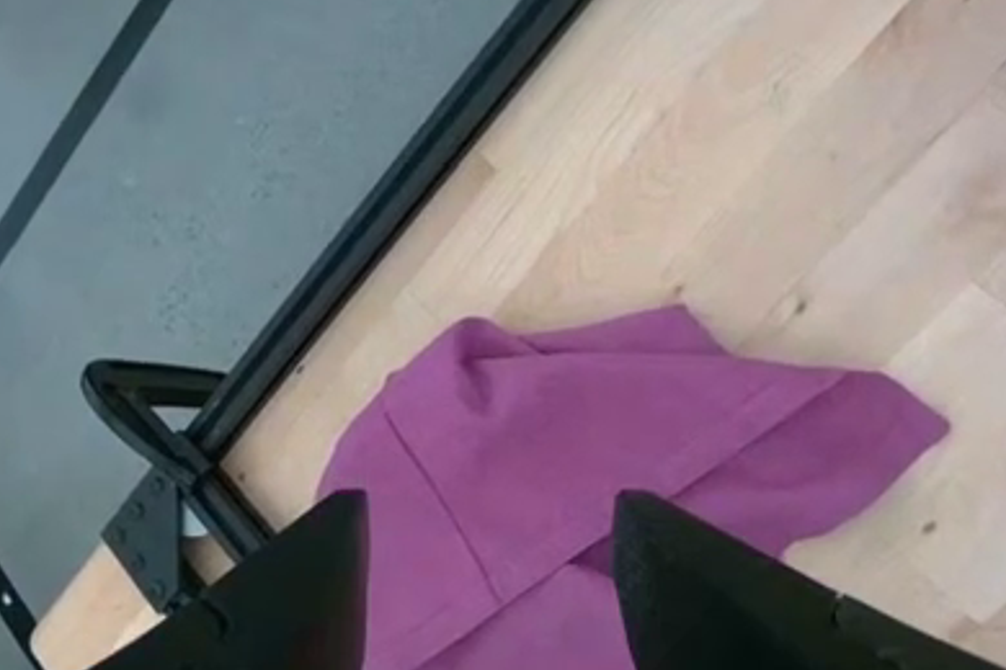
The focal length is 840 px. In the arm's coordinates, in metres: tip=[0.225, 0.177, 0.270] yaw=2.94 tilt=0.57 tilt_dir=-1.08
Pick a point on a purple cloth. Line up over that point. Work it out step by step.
Purple cloth: pixel (519, 423)
Where the gripper would land: (691, 480)
Error right in the image ≈ -0.067 m
Error up in the image ≈ 0.025 m
Image right, in the arm's axes = (cos(yaw), sin(yaw)) = (cos(2.94), sin(2.94)) = (-0.980, 0.200)
Image up, in the arm's axes = (-sin(yaw), cos(yaw)) = (-0.200, -0.980)
Move = error right × image right + error up × image up = -0.067 × (-0.980, 0.200) + 0.025 × (-0.200, -0.980) = (0.061, -0.038) m
New position = tip + move = (0.225, 0.177) + (0.061, -0.038) = (0.286, 0.139) m
Distance to move = √(0.061² + (-0.038)²) = 0.072 m
Lined up before the move (within 0.02 m)? 0.072 ≥ 0.02, so no
